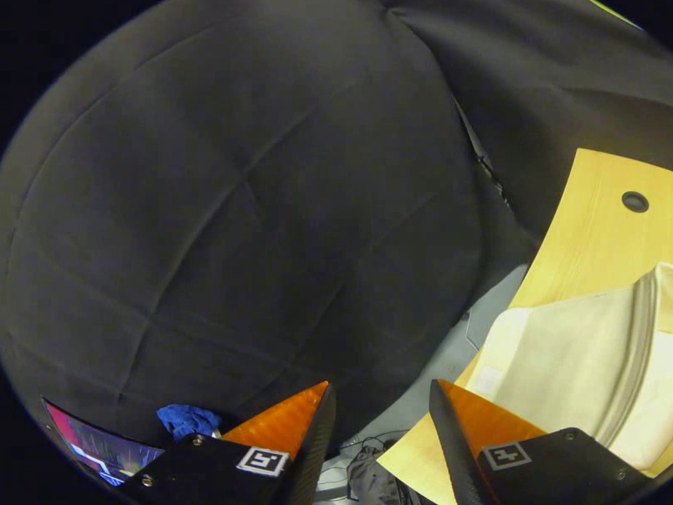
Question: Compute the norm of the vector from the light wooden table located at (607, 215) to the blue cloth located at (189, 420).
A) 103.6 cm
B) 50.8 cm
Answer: A

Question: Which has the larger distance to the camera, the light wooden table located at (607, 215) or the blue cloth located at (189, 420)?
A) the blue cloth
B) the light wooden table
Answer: A

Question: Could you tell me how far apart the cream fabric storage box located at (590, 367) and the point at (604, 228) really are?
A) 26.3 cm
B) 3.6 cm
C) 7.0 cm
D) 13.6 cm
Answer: A

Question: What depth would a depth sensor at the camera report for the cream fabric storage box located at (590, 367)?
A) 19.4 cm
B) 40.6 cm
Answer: A

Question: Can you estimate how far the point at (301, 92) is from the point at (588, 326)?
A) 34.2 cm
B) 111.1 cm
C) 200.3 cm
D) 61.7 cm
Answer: D

